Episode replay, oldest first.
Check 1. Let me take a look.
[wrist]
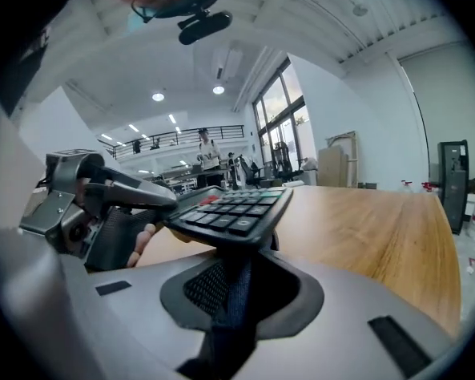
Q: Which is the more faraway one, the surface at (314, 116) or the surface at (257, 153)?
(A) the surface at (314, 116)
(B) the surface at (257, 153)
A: B
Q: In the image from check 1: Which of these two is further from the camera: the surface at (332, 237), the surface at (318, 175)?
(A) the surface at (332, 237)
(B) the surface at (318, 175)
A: B
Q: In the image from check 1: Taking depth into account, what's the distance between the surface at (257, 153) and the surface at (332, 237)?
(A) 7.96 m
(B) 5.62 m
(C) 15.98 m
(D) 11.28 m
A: B
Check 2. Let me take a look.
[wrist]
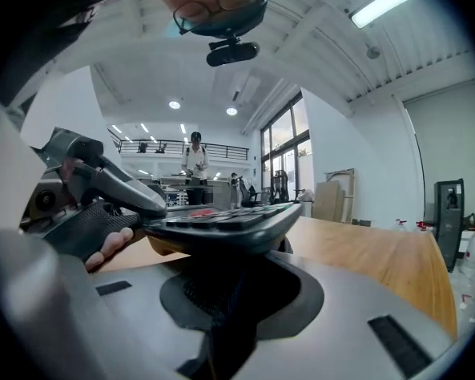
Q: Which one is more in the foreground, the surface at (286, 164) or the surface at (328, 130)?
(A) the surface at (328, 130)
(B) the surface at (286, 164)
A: A
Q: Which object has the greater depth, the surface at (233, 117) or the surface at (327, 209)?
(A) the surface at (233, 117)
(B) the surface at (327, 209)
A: A
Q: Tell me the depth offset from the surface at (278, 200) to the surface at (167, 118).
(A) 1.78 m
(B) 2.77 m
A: B
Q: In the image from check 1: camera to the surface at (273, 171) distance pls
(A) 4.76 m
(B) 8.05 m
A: A
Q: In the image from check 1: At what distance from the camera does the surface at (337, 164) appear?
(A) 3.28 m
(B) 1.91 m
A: B
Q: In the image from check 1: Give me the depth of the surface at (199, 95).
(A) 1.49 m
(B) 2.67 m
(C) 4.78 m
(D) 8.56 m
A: C
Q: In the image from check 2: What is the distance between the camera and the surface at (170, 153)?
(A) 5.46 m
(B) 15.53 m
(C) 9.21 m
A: A
